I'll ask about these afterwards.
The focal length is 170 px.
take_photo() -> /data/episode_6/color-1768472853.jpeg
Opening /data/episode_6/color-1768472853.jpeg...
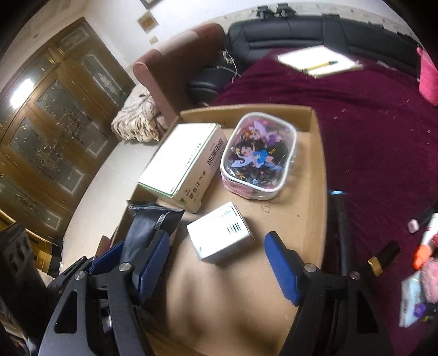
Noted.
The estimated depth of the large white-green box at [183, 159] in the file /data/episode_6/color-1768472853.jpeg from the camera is 17.7 cm.
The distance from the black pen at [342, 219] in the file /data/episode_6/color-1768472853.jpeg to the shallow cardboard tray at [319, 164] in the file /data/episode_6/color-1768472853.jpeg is 5.7 cm.
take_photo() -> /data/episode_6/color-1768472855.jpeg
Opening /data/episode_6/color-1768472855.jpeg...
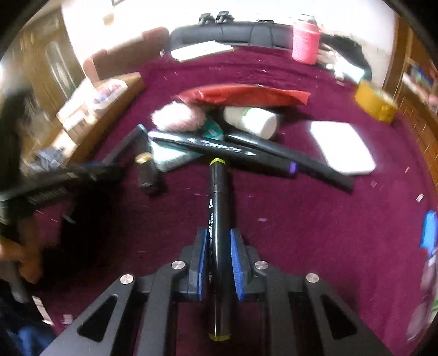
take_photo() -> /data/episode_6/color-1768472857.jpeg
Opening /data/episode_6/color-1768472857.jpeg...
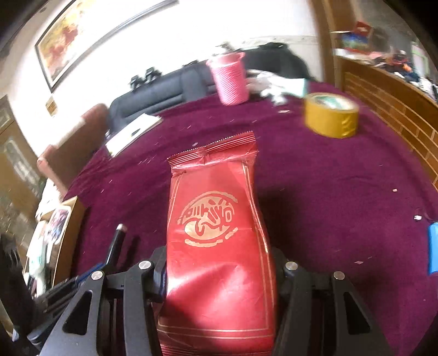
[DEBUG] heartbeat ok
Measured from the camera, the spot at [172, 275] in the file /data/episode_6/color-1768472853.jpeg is 16.0 cm away.
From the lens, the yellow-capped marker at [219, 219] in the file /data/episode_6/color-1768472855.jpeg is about 11.8 cm away.
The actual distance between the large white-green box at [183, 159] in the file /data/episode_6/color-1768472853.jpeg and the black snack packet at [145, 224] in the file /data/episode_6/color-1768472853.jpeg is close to 8.0 cm.
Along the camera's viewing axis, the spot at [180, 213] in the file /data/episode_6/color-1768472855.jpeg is 14.6 cm out.
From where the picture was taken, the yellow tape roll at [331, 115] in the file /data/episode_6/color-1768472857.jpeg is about 21.3 cm away.
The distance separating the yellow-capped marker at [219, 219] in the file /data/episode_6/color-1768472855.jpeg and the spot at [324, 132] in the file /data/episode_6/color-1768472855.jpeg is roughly 16.6 cm.
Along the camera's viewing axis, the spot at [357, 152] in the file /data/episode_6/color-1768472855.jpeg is 14.5 cm out.
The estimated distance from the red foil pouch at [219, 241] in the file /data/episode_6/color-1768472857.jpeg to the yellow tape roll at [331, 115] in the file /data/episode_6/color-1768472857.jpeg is 27.5 cm.
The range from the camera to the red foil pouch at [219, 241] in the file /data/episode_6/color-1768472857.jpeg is 8.3 cm.
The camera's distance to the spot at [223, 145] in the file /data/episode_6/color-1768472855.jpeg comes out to 15.4 cm.
